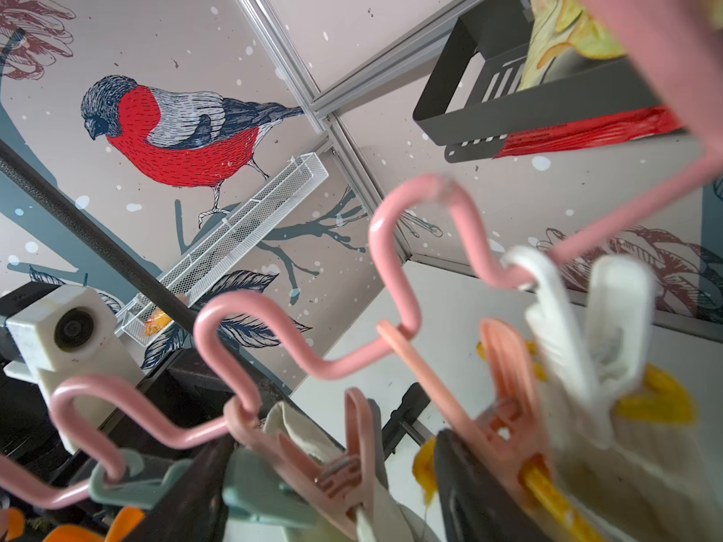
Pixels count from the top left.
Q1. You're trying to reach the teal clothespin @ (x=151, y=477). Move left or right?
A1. left

